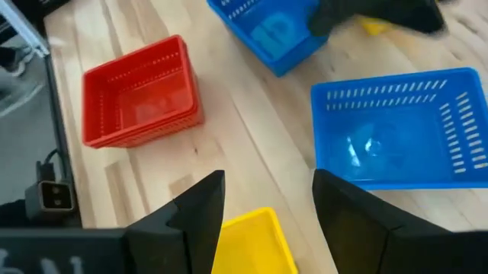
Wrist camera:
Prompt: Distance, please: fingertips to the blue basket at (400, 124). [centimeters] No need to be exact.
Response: Looks like 25 cm.

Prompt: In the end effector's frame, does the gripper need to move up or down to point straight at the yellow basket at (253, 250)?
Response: You'd move down.

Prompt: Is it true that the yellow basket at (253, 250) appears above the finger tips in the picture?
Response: No.

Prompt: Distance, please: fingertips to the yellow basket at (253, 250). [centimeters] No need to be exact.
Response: Looks like 21 cm.

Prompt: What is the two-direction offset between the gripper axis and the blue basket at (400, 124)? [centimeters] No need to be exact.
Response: Move 17 cm right and 3 cm down.

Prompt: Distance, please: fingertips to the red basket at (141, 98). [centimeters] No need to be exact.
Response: Looks like 34 cm.

